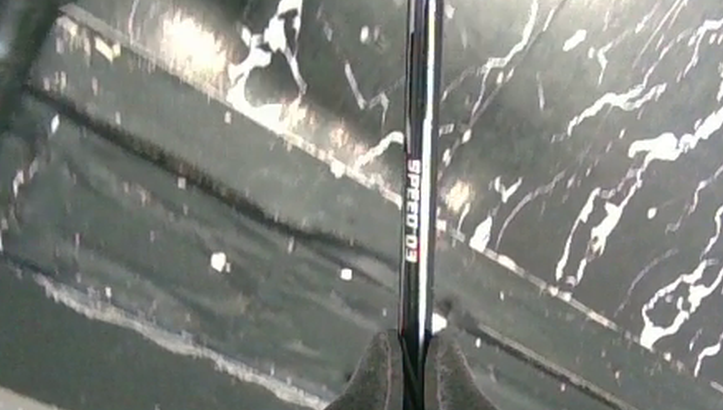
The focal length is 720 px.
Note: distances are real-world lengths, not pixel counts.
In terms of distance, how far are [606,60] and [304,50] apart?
11.7 cm

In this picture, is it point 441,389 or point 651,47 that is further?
point 651,47

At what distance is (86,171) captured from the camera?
0.279 m

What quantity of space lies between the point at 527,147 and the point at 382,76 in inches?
2.61

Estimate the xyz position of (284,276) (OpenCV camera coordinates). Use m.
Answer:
(-0.031, 0.031, 0.303)

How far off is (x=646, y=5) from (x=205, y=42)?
16.4cm

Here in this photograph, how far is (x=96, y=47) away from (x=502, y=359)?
21.6 centimetres

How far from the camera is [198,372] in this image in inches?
12.29

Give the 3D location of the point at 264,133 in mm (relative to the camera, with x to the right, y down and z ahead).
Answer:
(-36, -27, 281)

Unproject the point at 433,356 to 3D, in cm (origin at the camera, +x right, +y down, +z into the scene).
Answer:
(1.3, 2.7, 12.4)

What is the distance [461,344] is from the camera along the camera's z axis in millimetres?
326

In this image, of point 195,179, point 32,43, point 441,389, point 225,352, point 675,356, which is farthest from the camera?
point 675,356

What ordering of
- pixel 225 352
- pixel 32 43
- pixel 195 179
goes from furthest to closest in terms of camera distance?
pixel 225 352
pixel 195 179
pixel 32 43

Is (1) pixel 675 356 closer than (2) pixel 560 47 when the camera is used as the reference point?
No

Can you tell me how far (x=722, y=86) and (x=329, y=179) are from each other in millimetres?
165

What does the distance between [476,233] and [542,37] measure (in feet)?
0.275

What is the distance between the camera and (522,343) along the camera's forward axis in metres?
0.328

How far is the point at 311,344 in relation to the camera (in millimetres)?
316

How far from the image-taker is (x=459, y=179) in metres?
0.290

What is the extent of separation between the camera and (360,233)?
0.300 m

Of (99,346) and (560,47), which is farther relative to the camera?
(99,346)

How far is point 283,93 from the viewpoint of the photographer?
0.270 meters

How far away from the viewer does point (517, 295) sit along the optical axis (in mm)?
316
